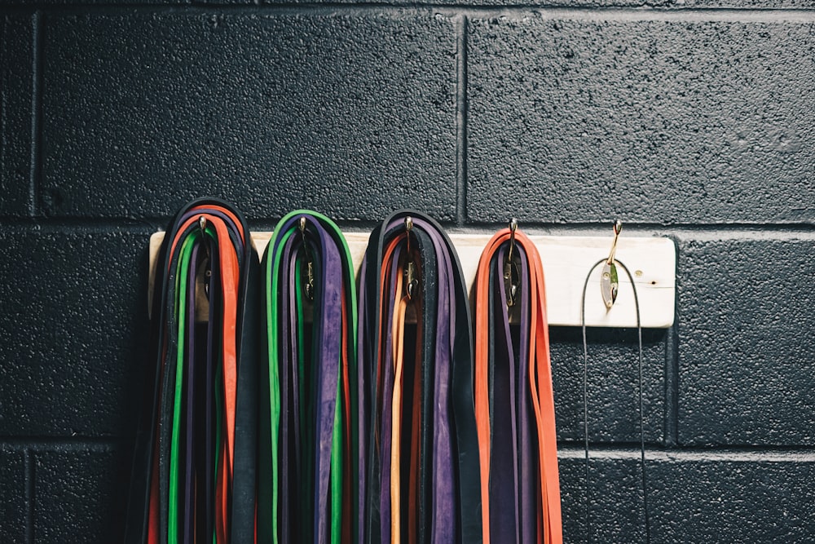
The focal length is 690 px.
Q: 400 millimeters: is the wall-mounted leash rack farther than that from the camera?
A: yes
Q: Depth to pixel [411, 267], please.
A: around 631 millimeters
Q: For this image, determine the depth of pixel [773, 185].
A: around 672 millimeters
Q: How far back from the lens is pixel [436, 342]?
A: around 613 millimeters
Q: I'm wondering how far pixel [773, 185] is from the wall-mounted leash rack at [563, 276].
A: around 227 millimeters
Q: Work out how far pixel [564, 103] is from the camera's viewpoint.
A: around 671 millimeters
